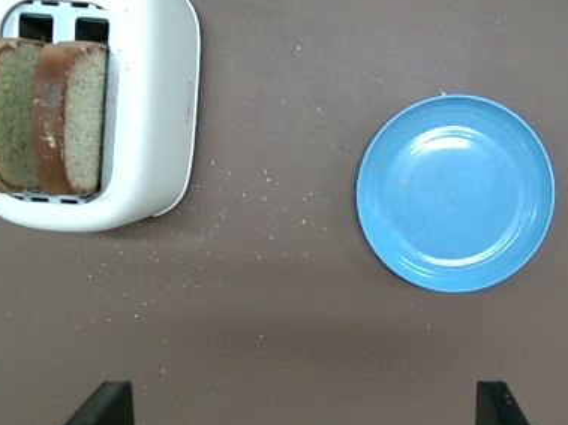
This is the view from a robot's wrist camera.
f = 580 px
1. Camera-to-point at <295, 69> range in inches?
23.0 inches.
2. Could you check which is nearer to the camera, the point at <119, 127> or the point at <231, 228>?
The point at <119, 127>.
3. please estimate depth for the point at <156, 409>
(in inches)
25.1 inches.
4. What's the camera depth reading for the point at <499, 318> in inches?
23.6 inches.
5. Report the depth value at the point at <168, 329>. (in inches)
24.6 inches.
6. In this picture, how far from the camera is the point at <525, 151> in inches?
22.1 inches.
